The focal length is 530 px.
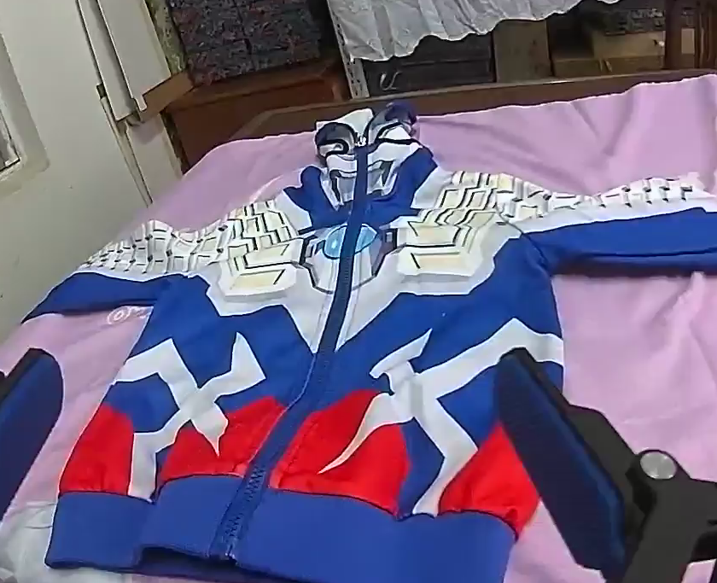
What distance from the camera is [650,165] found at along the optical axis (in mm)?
504

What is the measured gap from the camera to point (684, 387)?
287 millimetres

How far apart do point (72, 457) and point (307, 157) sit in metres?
0.533

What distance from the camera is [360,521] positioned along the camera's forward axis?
0.238 metres

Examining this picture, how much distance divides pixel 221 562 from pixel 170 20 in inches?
70.41

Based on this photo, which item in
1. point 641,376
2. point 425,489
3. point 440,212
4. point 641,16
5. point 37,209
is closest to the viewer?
point 425,489

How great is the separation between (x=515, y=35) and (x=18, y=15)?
1.389 m

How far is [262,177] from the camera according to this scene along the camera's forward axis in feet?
2.286

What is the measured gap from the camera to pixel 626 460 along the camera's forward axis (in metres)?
0.080

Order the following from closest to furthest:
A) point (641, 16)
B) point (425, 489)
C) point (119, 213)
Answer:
point (425, 489) < point (641, 16) < point (119, 213)

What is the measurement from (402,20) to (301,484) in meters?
1.264

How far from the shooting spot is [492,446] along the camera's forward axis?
0.268 meters

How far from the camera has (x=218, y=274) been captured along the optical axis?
48.1 centimetres

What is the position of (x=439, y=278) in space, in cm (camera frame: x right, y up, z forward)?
(6.6, 0.9, 42.7)

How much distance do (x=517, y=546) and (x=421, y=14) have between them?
1.284 meters

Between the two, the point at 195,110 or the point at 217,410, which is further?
the point at 195,110

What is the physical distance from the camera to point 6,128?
1173mm

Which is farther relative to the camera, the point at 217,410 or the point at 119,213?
the point at 119,213

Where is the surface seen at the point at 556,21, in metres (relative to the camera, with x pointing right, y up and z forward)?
(0.586, 0.724, 1.267)

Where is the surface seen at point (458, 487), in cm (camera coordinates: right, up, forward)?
(5.3, -10.0, 25.2)

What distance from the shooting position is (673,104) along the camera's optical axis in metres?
0.603

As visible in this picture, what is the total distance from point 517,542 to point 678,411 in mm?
129

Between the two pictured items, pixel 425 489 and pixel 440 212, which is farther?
pixel 440 212
